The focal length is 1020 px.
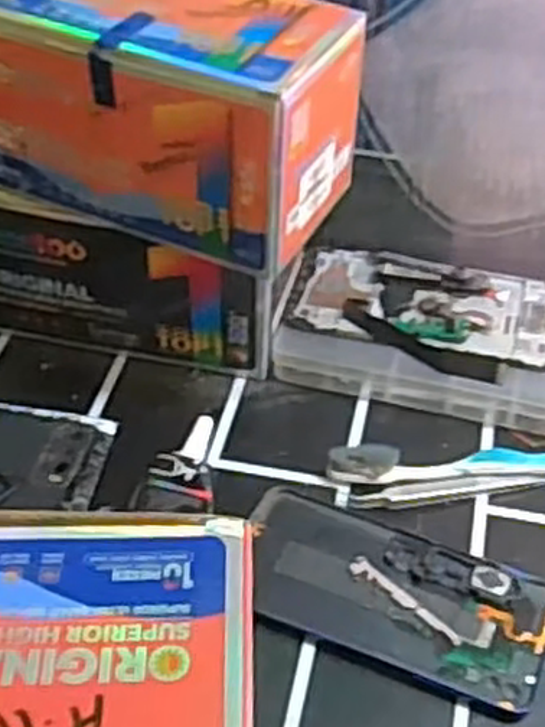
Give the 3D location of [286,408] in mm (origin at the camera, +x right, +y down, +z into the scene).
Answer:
(8, 25, 561)

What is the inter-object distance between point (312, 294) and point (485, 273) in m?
0.103

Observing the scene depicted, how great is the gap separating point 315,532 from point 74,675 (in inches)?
10.22

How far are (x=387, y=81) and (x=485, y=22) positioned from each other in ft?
0.195

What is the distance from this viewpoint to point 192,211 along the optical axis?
0.483m

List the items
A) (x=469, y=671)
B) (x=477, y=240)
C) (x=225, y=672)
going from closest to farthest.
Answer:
(x=225, y=672)
(x=469, y=671)
(x=477, y=240)

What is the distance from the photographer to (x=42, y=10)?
46.9 cm

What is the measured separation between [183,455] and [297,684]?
0.420 ft

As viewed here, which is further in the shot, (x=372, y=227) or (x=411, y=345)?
(x=372, y=227)

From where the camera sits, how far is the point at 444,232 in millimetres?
604

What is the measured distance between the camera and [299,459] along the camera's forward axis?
52.9 centimetres

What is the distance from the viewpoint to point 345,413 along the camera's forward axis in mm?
557

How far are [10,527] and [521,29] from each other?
0.383 m

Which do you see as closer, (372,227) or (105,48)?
(105,48)

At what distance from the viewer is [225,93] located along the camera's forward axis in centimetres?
43.7

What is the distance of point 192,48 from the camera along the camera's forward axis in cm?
45.0

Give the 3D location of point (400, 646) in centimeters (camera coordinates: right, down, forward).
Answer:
(5.7, 12.7, 44.6)

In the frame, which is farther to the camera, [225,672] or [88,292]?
[88,292]

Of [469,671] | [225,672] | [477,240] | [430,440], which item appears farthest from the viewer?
[477,240]

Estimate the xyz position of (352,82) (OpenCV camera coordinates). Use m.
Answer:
(0.039, -0.134, 0.494)

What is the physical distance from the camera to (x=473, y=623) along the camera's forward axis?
1.486 ft

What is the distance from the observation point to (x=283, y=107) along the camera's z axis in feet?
1.411

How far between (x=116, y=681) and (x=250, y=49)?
30.2 cm
